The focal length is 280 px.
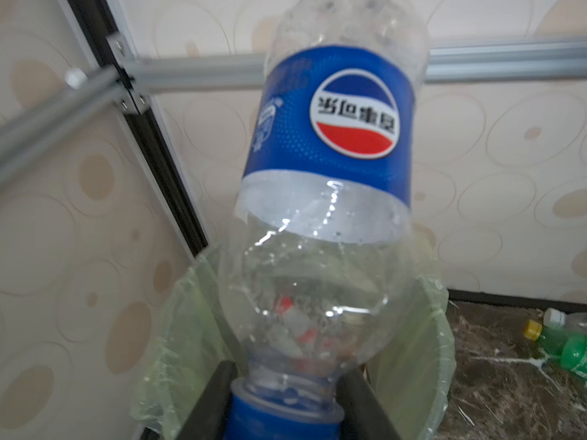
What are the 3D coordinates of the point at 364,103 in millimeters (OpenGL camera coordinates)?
(21, 33, -84)

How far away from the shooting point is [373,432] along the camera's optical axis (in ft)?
0.214

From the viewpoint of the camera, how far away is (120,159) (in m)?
0.418

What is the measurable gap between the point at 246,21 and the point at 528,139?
1.291 ft

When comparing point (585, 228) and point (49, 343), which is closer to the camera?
point (49, 343)

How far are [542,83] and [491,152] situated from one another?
0.092 m

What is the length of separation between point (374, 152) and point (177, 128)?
1.467 ft

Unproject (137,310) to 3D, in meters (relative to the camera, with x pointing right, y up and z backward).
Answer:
(-0.267, -0.144, -0.473)

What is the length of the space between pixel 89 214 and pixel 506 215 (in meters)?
0.636

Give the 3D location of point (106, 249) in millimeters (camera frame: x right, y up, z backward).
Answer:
(-275, -41, -404)

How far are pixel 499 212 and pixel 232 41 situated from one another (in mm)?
477

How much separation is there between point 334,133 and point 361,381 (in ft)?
0.224

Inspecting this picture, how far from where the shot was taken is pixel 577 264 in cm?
51.7

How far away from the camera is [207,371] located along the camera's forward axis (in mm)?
313

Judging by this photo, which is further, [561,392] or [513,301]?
[513,301]

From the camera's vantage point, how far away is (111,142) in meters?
0.401

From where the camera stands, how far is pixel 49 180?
31.5 cm

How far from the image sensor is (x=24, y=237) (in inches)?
11.58

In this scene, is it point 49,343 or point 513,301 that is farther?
point 513,301

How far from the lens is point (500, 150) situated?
39.7 cm

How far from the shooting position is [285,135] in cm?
8.3

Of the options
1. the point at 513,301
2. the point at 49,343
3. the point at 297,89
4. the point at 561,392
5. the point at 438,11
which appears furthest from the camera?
the point at 513,301

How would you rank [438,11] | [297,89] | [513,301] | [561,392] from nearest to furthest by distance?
[297,89] → [438,11] → [561,392] → [513,301]
